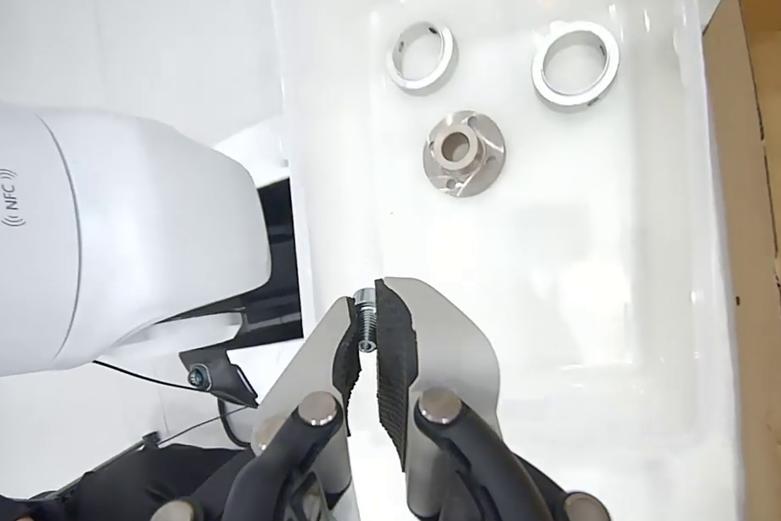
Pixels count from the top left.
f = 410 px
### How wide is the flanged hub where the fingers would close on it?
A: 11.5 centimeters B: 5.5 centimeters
B

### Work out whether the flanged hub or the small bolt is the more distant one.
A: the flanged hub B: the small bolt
A

